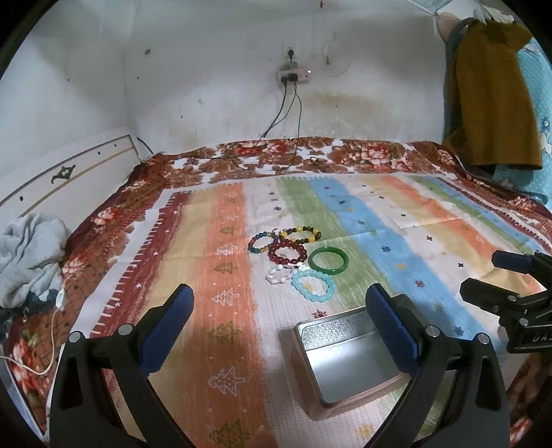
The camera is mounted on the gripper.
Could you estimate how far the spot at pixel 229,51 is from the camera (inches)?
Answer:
roughly 32.8 in
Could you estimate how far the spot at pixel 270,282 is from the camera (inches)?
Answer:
roughly 13.4 in
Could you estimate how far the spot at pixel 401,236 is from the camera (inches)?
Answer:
roughly 17.3 in
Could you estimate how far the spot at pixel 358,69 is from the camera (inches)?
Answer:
roughly 36.7 in
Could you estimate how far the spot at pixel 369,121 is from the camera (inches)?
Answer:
roughly 43.3 in
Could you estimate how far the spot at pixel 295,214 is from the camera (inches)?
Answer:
roughly 21.1 in
